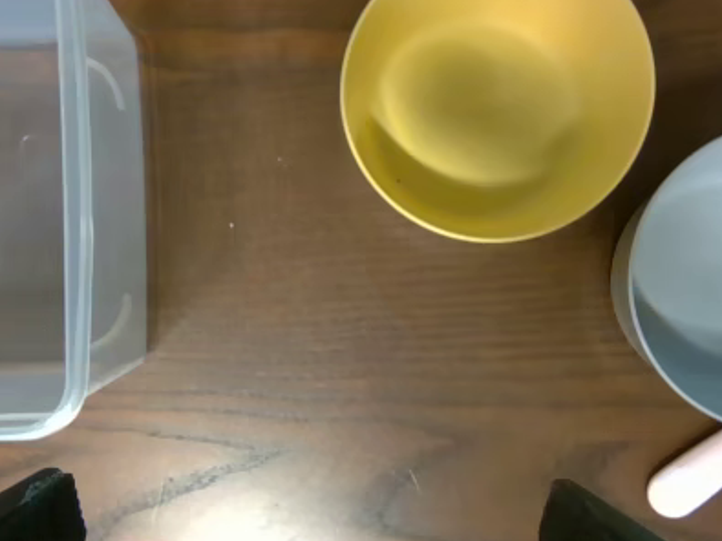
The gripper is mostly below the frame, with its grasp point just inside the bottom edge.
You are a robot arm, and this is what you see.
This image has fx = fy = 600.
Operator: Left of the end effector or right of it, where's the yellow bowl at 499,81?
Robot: Right
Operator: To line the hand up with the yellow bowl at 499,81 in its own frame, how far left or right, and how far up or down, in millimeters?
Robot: Right by 89 mm; up by 53 mm
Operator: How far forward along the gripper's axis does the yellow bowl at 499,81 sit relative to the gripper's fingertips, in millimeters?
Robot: 216 mm
